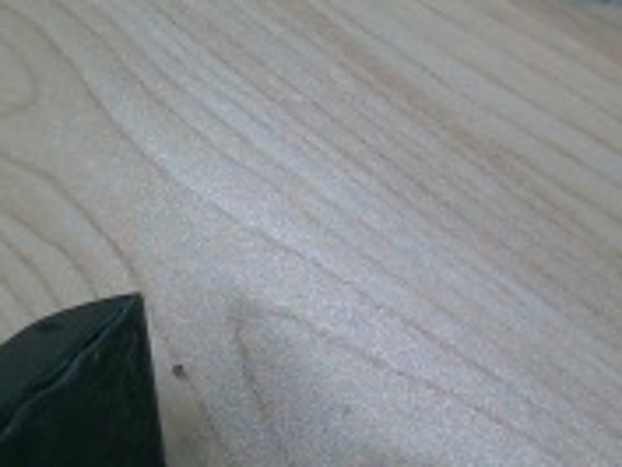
[INFO] sensor-to-spot at (585, 124) distance: 0.114 m
[INFO] straight-line distance the spot at (230, 93) to the spot at (173, 173): 0.017 m
[INFO] depth to the spot at (416, 71): 0.124 m
[INFO] the spot at (173, 173) range from camera: 0.122 m
